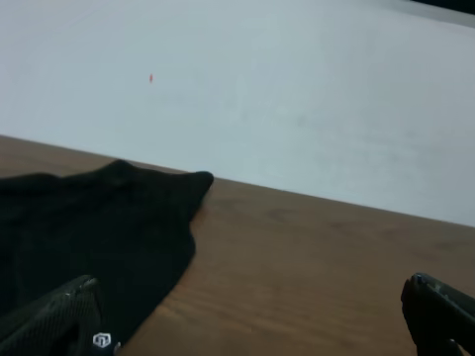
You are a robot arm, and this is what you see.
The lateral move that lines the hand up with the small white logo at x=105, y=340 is 12.9 cm to the left.
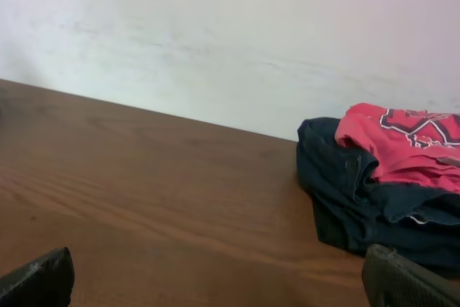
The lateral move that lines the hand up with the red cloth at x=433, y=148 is 26.2 cm to the right.
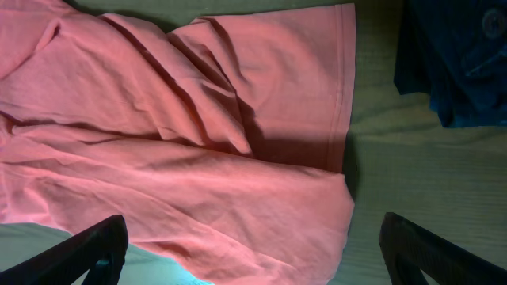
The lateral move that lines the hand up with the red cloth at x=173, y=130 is 9.1 cm to the left.
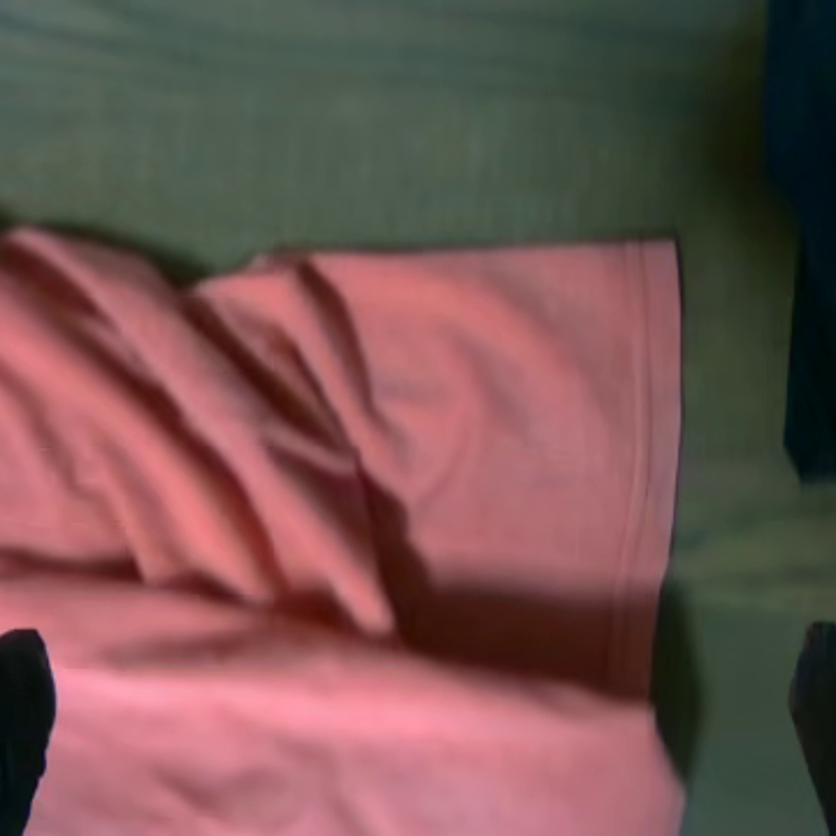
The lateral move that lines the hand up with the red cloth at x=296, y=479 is 4.5 cm to the left.
